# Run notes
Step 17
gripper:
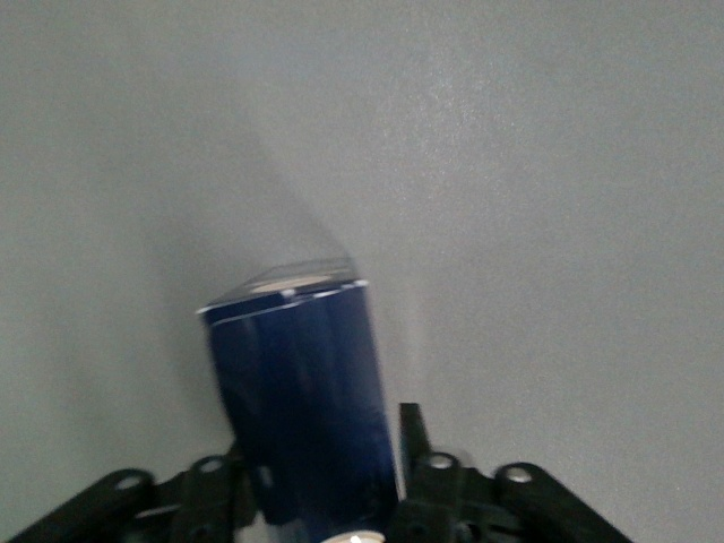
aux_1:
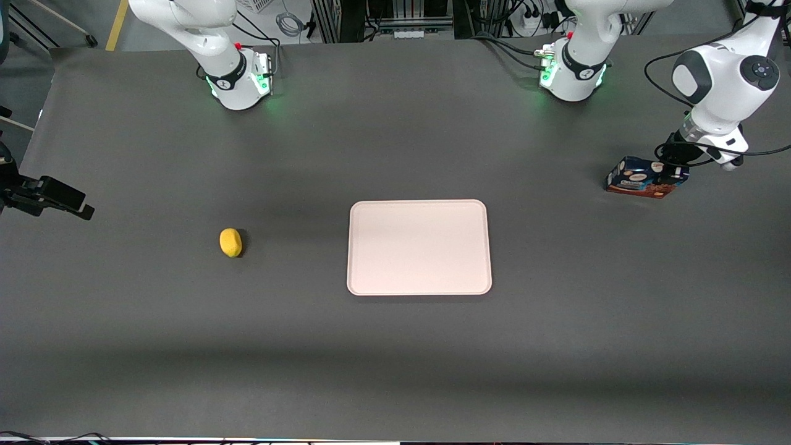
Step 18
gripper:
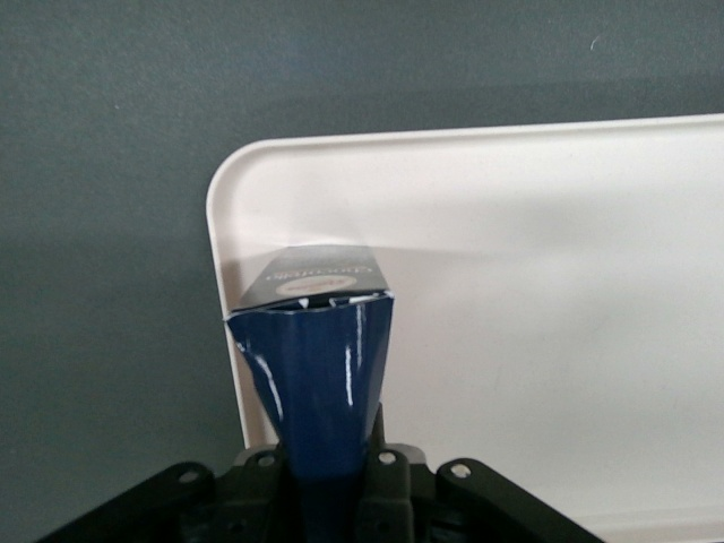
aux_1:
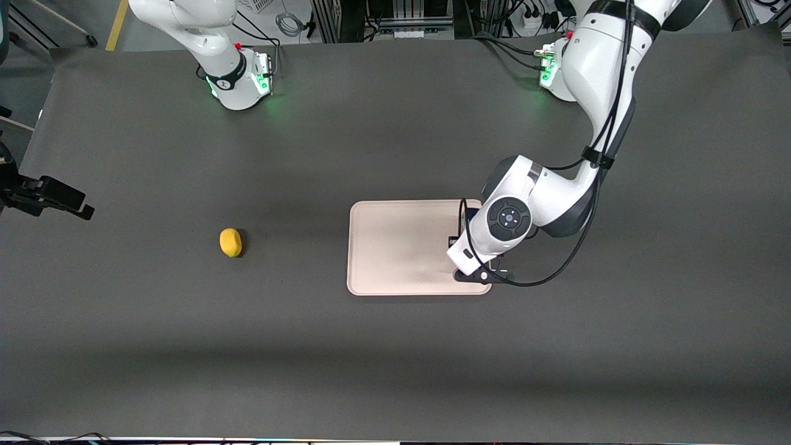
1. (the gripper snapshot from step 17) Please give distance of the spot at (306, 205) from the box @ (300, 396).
10.5 cm
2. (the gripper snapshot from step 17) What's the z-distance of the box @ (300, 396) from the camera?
11.4 cm
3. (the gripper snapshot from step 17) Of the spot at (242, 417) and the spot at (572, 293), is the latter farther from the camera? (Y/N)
Y
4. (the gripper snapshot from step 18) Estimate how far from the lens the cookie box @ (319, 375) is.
10.6 cm
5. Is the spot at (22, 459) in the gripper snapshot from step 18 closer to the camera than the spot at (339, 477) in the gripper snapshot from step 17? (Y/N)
N
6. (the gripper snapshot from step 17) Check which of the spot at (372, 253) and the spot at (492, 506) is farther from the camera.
The spot at (372, 253)
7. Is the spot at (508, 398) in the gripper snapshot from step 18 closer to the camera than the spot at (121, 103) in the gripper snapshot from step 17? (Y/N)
N
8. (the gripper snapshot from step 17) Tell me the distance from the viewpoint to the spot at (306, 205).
19.8 cm
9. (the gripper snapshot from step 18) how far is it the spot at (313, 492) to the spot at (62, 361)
20.2 cm
